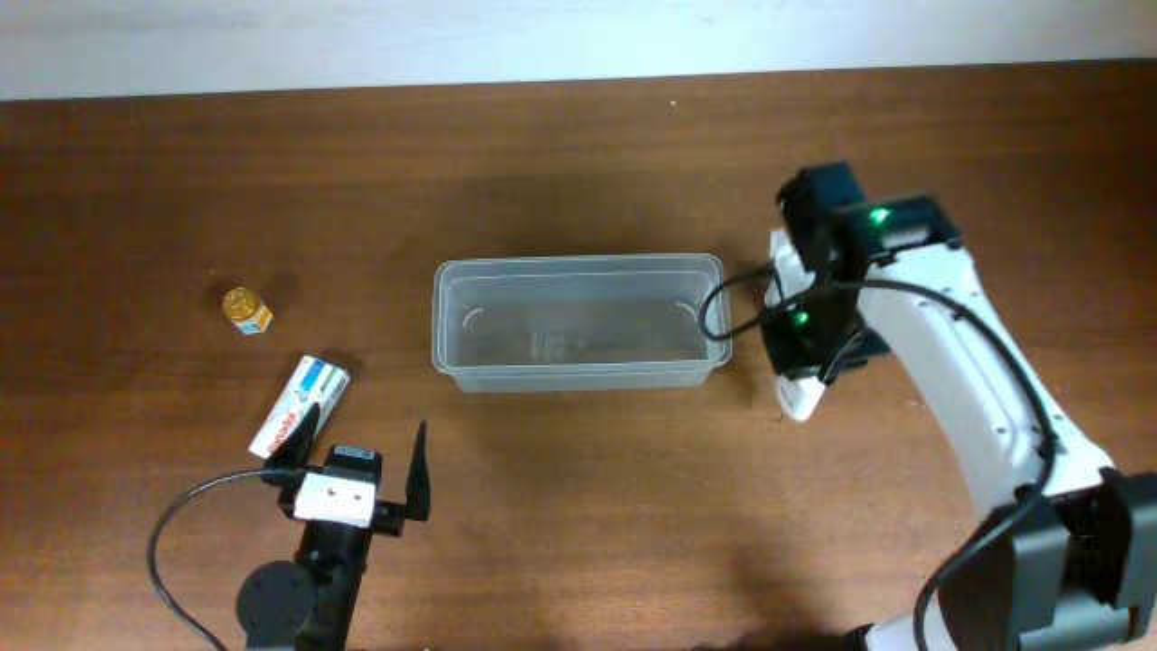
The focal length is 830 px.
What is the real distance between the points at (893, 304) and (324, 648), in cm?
49.8
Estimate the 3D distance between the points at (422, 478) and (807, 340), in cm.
35.1
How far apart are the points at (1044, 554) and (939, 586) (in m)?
0.096
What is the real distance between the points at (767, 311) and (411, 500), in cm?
35.5
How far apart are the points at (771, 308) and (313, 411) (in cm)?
42.1
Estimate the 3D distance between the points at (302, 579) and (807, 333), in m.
0.442
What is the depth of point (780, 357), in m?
0.718
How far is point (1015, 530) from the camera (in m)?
0.418
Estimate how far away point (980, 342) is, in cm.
49.4
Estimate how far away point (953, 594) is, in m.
0.488
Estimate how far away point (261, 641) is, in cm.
58.0
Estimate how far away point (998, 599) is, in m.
0.439
